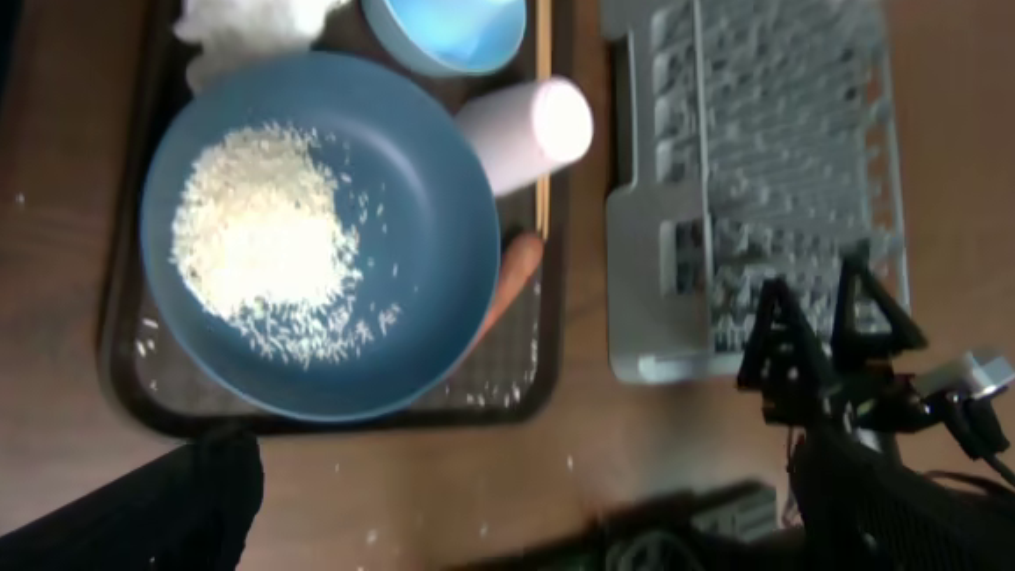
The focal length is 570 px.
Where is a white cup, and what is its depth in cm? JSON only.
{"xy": [525, 125], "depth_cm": 36.6}
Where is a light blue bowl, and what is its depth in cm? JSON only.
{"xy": [485, 55], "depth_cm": 39.6}
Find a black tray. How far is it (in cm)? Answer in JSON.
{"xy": [181, 410], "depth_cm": 29.5}
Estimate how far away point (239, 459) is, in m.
0.09
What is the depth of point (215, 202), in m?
0.30
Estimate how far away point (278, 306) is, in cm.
32.4
